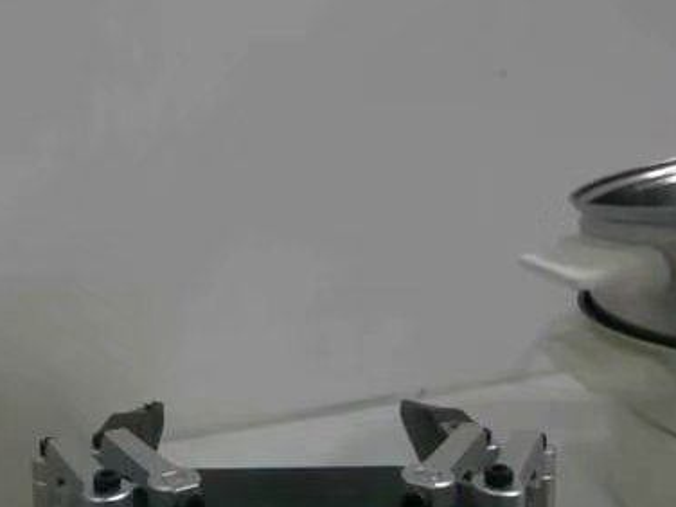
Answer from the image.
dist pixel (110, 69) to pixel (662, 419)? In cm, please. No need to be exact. 56cm or so.
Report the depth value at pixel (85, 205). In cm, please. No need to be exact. That's 62cm.
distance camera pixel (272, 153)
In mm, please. It's 627mm away.
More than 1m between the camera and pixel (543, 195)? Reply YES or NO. NO
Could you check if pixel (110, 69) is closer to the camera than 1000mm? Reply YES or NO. YES
